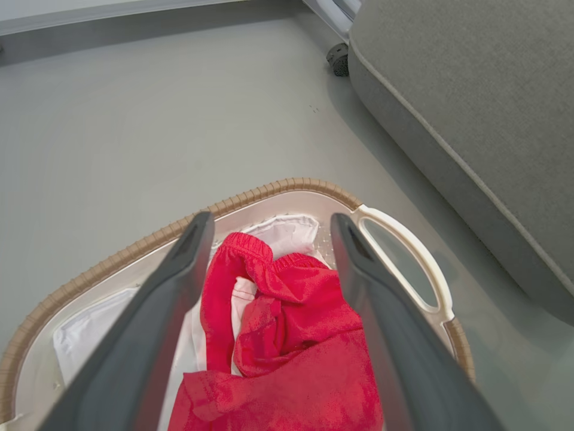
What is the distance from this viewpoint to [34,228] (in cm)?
32.4

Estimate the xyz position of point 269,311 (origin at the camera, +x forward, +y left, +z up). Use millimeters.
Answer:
(232, 13, -75)

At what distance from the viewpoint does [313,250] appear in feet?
1.03

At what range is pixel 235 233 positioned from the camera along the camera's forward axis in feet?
0.82

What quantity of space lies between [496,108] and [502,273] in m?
0.28

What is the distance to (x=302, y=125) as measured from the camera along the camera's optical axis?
0.51 meters

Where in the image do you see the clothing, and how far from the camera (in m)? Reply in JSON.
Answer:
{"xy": [294, 336], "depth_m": 0.243}

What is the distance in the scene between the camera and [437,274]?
23.7cm

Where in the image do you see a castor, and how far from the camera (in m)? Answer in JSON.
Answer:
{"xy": [338, 60], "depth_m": 0.564}

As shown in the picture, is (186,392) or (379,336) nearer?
(379,336)

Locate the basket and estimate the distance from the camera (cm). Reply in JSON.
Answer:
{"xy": [120, 260], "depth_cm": 19.9}

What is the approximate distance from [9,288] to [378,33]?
55.9 centimetres

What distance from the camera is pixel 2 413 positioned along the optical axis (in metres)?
0.14

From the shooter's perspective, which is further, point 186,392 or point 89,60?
point 89,60

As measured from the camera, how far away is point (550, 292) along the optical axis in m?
0.38

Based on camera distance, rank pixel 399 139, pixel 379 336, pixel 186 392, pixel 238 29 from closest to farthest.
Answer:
pixel 379 336
pixel 186 392
pixel 399 139
pixel 238 29

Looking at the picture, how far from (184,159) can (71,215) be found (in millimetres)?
163

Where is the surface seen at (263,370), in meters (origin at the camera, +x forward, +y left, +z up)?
(0.216, 0.017, -0.114)

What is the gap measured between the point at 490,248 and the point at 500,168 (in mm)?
138

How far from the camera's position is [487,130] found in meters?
0.34
